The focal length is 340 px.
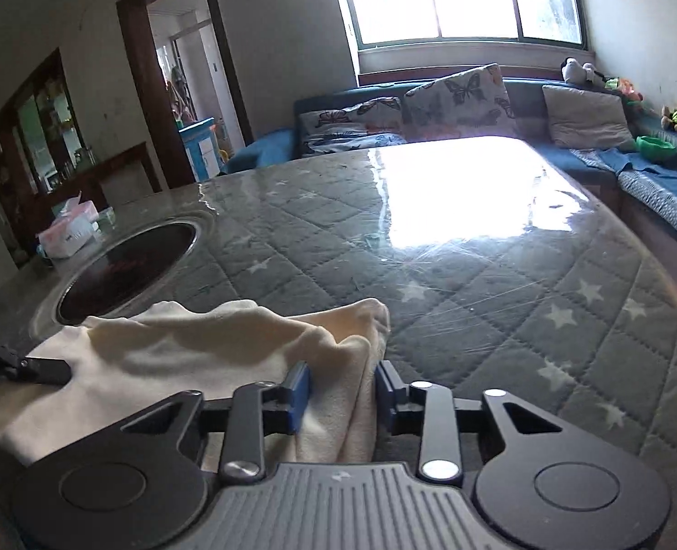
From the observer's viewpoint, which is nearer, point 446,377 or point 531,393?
point 531,393

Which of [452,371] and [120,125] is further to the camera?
[120,125]

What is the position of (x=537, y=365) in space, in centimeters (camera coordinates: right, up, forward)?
(10.3, -4.6, 14.9)

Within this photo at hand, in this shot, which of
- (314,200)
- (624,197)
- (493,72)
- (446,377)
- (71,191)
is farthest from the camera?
(71,191)

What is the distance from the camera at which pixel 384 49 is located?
7.184ft

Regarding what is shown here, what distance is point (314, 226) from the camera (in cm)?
34.0

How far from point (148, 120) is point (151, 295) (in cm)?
256.3

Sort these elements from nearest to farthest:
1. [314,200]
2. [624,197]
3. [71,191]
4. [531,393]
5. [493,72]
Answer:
1. [531,393]
2. [314,200]
3. [624,197]
4. [493,72]
5. [71,191]

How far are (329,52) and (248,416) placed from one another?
2.224 meters

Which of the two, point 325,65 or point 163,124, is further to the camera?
point 163,124

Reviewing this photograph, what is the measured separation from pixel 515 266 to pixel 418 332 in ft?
0.312

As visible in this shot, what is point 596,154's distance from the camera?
1.313 m

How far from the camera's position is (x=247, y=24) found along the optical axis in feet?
5.552

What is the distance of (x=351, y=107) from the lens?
1837 millimetres

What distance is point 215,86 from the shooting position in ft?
12.141

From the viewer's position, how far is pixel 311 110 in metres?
1.908

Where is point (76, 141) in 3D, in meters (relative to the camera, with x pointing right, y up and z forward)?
(-2.508, 1.310, 2.319)

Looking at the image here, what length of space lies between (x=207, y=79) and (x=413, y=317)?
462.7 centimetres

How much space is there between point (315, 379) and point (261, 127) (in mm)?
2297

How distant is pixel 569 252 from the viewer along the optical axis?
0.219 metres

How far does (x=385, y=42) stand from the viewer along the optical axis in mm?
2246

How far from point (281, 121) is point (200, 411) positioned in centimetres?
229.0

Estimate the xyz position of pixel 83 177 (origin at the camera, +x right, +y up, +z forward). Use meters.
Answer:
(-1.708, 0.671, 1.712)
